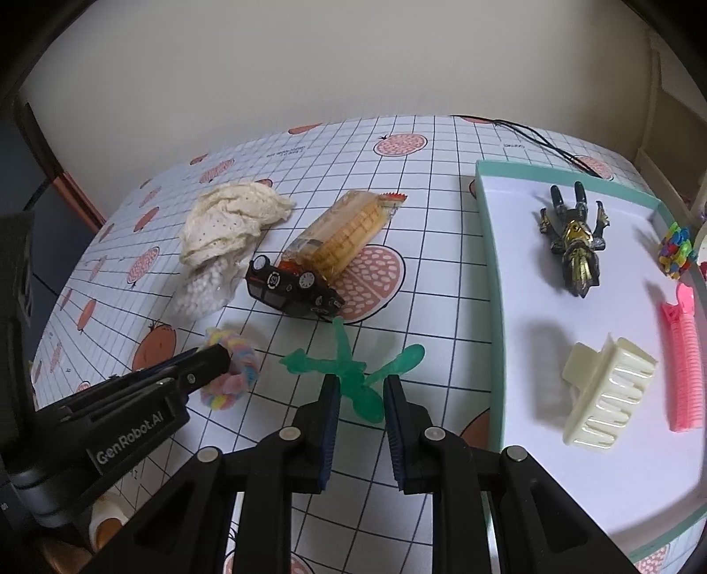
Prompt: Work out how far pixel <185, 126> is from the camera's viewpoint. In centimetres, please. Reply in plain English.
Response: Depth: 46.6 cm.

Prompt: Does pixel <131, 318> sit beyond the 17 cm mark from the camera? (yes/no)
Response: Yes.

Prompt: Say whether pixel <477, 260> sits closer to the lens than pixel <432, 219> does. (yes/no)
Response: Yes.

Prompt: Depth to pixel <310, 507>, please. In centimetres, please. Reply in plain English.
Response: Looks like 11.7 cm.

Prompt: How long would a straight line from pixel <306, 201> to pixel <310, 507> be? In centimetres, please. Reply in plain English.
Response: Roughly 25.7 cm.

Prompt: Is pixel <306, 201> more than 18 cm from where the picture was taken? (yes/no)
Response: Yes.

